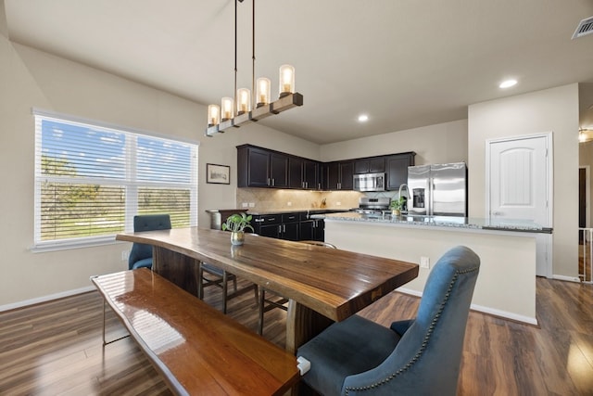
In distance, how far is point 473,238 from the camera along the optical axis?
2510 mm

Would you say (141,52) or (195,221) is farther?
(195,221)

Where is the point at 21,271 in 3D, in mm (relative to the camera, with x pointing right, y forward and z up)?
(-2996, 2529, -798)

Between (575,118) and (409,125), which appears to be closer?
(575,118)

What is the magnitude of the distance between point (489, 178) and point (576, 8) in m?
2.43

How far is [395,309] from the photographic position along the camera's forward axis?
2.52 meters

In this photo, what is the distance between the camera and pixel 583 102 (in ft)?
12.6

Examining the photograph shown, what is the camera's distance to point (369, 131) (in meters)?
5.66

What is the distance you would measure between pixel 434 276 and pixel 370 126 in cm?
501

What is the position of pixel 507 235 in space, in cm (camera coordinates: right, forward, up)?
(209, 230, -37)

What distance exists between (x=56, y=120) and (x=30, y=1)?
122 cm

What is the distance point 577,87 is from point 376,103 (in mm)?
2694

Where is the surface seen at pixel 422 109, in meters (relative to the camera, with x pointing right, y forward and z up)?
(2.33, 4.27, 1.62)

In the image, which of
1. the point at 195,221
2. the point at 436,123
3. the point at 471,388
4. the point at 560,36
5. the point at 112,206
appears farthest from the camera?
the point at 436,123

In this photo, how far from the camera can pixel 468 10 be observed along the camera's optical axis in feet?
6.64

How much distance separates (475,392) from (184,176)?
162 inches

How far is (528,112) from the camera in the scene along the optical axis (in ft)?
11.8

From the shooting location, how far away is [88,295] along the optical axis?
9.23 feet

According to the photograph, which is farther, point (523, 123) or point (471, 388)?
point (523, 123)

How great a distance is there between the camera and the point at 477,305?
8.25ft

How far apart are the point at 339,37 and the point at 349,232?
7.78 feet

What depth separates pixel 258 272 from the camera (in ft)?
3.90

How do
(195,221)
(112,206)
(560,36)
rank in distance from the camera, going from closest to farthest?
(560,36), (112,206), (195,221)
